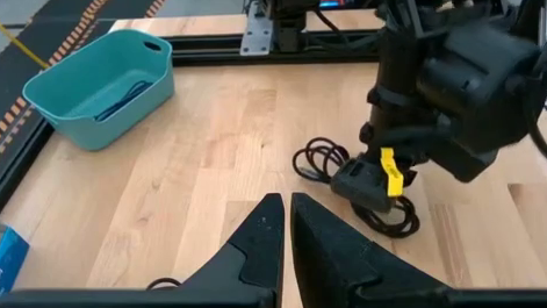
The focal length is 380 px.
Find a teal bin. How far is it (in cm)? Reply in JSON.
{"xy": [99, 91], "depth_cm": 63.4}
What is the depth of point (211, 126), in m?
0.56
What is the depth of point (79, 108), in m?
0.61
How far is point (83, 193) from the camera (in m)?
0.49
